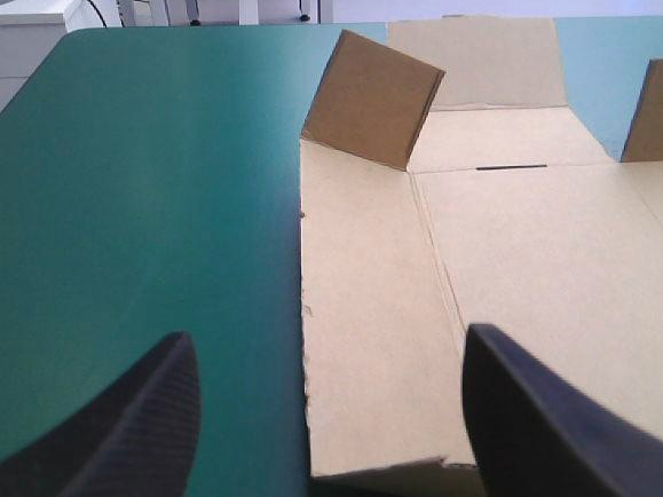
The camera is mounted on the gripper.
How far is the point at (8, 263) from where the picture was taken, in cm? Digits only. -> 39.7
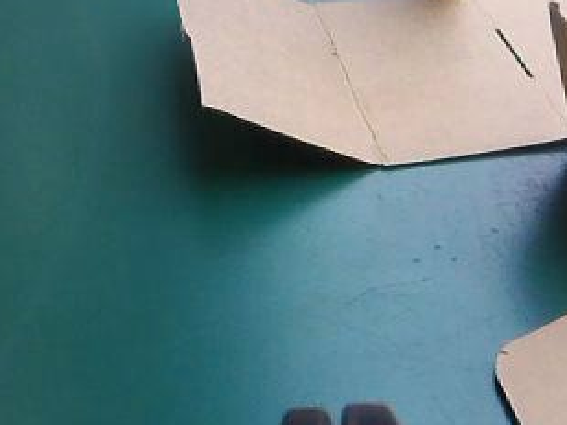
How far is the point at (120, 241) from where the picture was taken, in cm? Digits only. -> 41.8
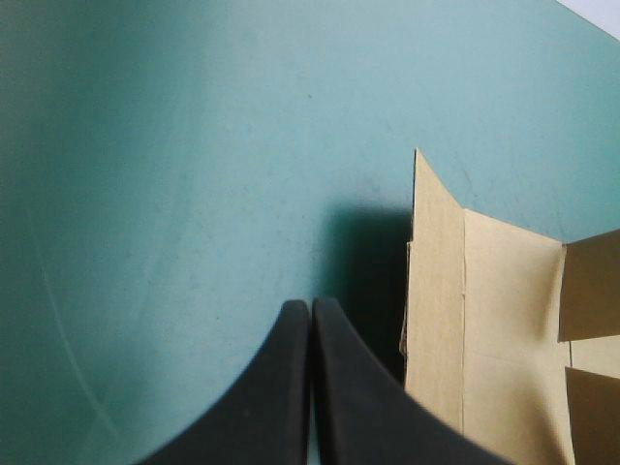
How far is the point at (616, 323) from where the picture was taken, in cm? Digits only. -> 32.1
